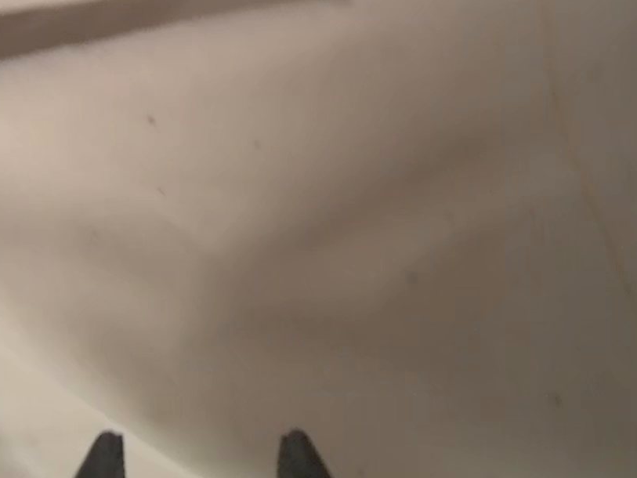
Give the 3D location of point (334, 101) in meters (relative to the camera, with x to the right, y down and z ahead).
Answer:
(0.003, -0.032, 0.129)

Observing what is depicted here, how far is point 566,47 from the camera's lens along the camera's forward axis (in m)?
0.132

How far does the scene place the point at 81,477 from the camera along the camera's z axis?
0.080 meters

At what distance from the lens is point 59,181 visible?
0.386 feet

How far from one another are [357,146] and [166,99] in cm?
4.7

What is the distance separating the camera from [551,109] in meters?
0.132

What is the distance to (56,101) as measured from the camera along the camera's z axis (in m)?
0.113

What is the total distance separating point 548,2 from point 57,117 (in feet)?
0.389

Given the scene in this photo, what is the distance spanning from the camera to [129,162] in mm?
121

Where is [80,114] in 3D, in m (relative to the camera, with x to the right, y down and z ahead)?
(-0.057, -0.028, 0.116)

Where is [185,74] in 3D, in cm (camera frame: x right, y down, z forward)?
(-3.2, -3.8, 12.1)

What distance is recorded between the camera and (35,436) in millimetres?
139

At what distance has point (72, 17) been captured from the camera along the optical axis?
0.429ft

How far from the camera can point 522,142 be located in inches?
5.22
